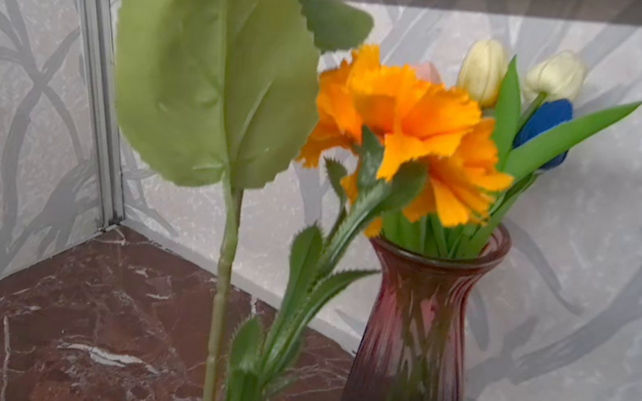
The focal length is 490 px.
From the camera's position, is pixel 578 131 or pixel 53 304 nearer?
pixel 578 131

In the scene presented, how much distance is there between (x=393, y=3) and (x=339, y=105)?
34.0 cm

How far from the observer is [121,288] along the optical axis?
0.616m

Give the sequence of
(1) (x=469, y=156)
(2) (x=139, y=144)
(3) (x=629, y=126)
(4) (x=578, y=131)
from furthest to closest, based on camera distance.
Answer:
(3) (x=629, y=126), (4) (x=578, y=131), (1) (x=469, y=156), (2) (x=139, y=144)

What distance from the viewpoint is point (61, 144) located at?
0.709m

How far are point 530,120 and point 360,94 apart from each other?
0.227 metres

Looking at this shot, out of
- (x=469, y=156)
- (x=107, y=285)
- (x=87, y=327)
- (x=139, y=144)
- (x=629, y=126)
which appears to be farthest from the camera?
(x=107, y=285)

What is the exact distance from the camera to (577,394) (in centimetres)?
50.4

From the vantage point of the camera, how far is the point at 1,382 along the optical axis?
0.464 metres

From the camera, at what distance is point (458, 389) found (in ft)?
1.325

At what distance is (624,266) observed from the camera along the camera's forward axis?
0.454 metres

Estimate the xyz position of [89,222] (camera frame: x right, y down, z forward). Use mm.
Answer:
(-405, 36, 795)

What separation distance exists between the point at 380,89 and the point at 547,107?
0.751 feet

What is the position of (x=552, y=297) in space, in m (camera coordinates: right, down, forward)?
(0.204, 0.081, 0.491)

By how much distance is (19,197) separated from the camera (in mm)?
674

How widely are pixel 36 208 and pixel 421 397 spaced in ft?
2.015

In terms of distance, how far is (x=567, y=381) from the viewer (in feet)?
1.658

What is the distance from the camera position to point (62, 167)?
0.723 meters

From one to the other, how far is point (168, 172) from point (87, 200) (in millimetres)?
726

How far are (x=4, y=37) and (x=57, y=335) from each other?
38.2 centimetres

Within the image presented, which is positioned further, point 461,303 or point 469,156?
point 461,303

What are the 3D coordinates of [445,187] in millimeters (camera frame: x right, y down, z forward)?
(43, -5, 186)

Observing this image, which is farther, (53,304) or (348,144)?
(53,304)
